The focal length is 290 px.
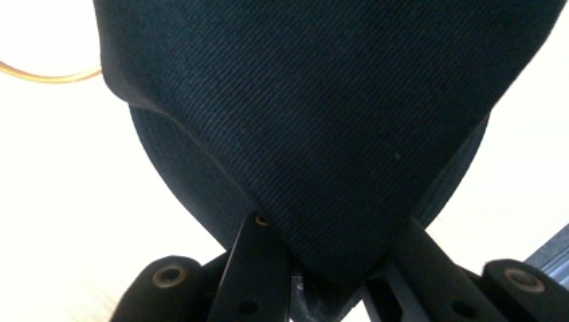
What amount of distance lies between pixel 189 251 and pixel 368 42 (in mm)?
210

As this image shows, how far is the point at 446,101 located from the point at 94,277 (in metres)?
0.27

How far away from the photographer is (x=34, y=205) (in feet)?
0.73

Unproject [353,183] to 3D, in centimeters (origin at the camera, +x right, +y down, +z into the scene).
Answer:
(1.7, 0.5, 7.1)

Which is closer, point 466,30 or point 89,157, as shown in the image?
point 466,30

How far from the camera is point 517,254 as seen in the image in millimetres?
229

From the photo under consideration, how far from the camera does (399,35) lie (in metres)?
0.07

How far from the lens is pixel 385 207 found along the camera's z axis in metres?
0.07

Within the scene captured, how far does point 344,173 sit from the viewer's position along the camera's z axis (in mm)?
71

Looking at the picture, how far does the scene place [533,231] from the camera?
227mm

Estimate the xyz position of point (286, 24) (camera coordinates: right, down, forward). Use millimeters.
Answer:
(1, -33, 70)

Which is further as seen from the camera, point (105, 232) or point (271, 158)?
point (105, 232)

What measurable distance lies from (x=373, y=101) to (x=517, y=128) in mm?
213

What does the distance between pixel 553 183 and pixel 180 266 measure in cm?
28.0

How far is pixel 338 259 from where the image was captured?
7.3 cm

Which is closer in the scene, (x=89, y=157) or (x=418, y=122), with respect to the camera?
(x=418, y=122)

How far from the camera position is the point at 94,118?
0.21 m

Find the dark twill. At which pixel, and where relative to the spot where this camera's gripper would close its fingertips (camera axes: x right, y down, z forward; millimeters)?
(322, 134), offset (1, -13, -42)
